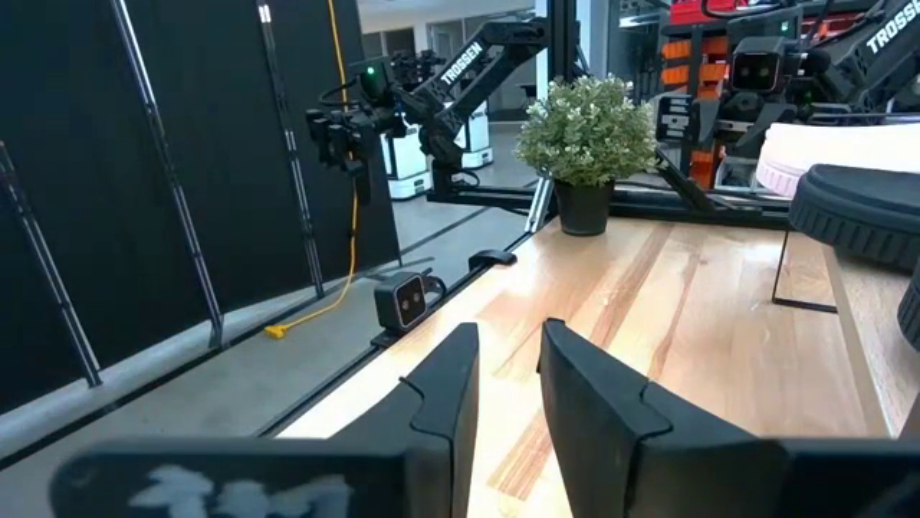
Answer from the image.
> how far sideways is the black slide from the tool tip
(in centimetres) Number only. Count right as positive.
15.8
> How far in front of the tool tip does the black slide sit along the tool axis, ignoring sideways offset, in centimetres? Number only.
9.1
> In the end effector frame, what up/down move lines me up with the black slide, in centimetres? Number only. Positive means up.
0.8
